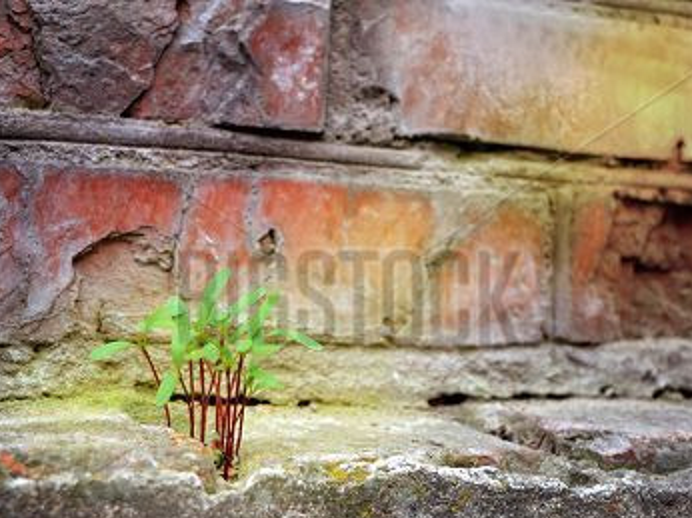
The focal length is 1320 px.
Question: Let me check the distance from the green plant at (213, 361) to the spot at pixel (23, 257).
Answer: 3.7 inches.

Question: In the actual world, the spot at pixel (289, 257) is how far from the spot at pixel (79, 29)?
Answer: 5.0 inches.

Question: Give me the depth of the green plant at (213, 361).
Answer: 19.5 inches.

Question: Give the depth of the spot at pixel (79, 29) relative to the camera.
Answer: 20.9 inches.

Question: Where along the depth axis is the spot at pixel (23, 257), counting from the camera?
Answer: 20.7 inches.

